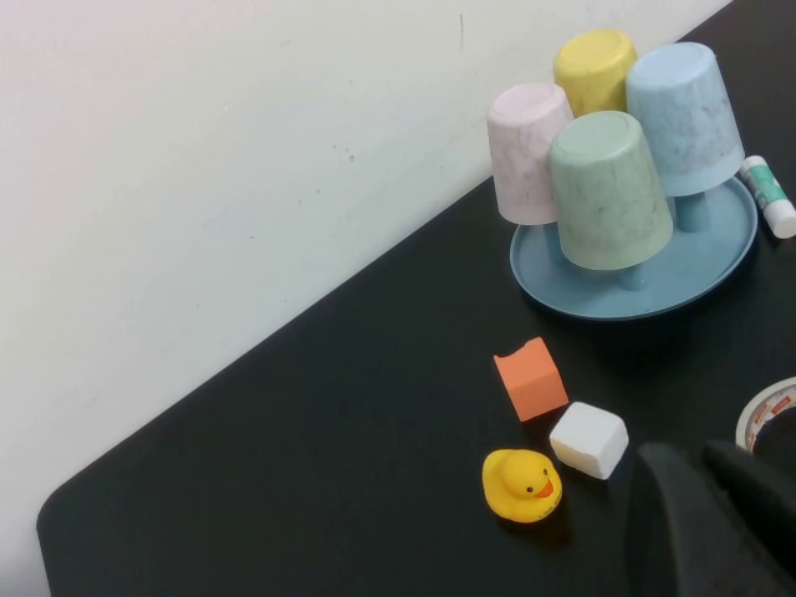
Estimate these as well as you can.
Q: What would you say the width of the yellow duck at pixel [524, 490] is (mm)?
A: 45mm.
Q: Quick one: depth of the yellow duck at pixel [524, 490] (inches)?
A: 16.8in.
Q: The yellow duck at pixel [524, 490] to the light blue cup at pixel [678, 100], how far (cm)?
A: 26.2cm.
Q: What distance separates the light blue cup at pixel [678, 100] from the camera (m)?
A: 0.480m.
